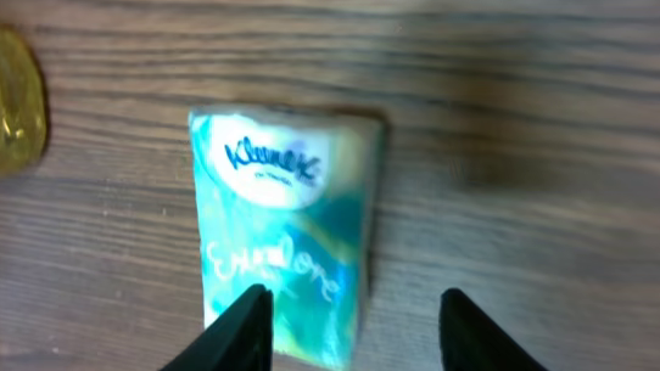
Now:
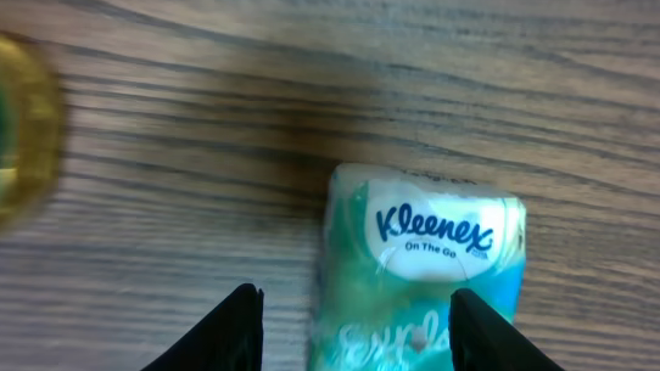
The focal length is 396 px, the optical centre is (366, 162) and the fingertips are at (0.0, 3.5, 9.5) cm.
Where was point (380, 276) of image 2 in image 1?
[233, 202]
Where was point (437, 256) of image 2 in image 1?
[279, 184]
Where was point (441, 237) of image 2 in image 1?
[276, 166]
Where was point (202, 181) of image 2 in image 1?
[138, 126]
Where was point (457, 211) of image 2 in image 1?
[286, 141]
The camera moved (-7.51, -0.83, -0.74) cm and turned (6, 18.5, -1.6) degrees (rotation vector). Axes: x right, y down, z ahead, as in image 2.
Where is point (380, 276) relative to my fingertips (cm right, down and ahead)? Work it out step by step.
Same point in image 1: (233, 202)
Lens distortion: small
With the camera's turn undone = (233, 202) rotated by (-6, -18.5, 1.6) degrees = (60, 250)
Parallax in x = 60 − 380 = -320 px
Pixels from centre = 60 − 366 = -306 px
Depth = (focal length × move right − pixels from centre × move ahead) ÷ parallax = (396 × (-7.51) − (-306) × (-0.74)) ÷ (-320) = (-2973.96 − 226.44) ÷ (-320) = -3200.4 ÷ (-320) = 10.0 cm
Right of the camera = (x − centre x) × depth ÷ focal length = (380 − 366) × 10.0 ÷ 396 = 0.4 cm
Down from the camera = (y − centre y) × depth ÷ focal length = (276 − 162) × 10.0 ÷ 396 = 2.9 cm
Offset = (right, down, depth) − fingertips = (0.4, 2.9, 10.0) − (0.0, 3.5, 9.5) = (0.4, -0.6, 0.5) cm
Between the fingers? maybe
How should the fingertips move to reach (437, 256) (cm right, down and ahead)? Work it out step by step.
Same point in image 1: (279, 184)
Lens distortion: small
With the camera's turn undone = (279, 184) rotated by (-6, -18.5, 1.6) degrees = (126, 228)
Parallax in x = 126 − 437 = -311 px
Pixels from centre = 126 − 366 = -240 px
Depth = (focal length × move right − pixels from centre × move ahead) ÷ parallax = (396 × (-7.51) − (-240) × (-0.74)) ÷ (-311) = (-2973.96 − 177.6) ÷ (-311) = -3151.56 ÷ (-311) = 10.1 cm
Right of the camera = (x − centre x) × depth ÷ focal length = (437 − 366) × 10.1 ÷ 396 = 1.8 cm
Down from the camera = (y − centre y) × depth ÷ focal length = (256 − 162) × 10.1 ÷ 396 = 2.4 cm
Offset = (right, down, depth) − fingertips = (1.8, 2.4, 10.1) − (0.0, 3.5, 9.5) = (1.8, -1.1, 0.6) cm
Between the fingers? maybe
